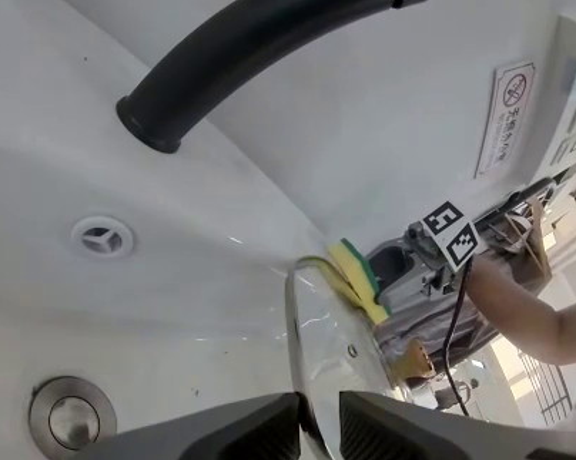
In this image, the depth of the spot at x=144, y=140 is roughly 0.11m.
Measured in 3D, the distance from the spot at x=144, y=140 to the spot at x=164, y=168 is 0.02m.
The distance from the camera to the spot at x=454, y=140 comes out to 0.31m.
The real-world distance between the spot at x=391, y=197 and the spot at x=277, y=400 is approximately 0.38m.
Comparing the spot at x=277, y=400 with the spot at x=424, y=333, the object at greater depth is the spot at x=424, y=333.
The estimated depth of the spot at x=151, y=120 from the camera is 0.11m.
From the lens, the spot at x=391, y=197 is about 0.37m away.
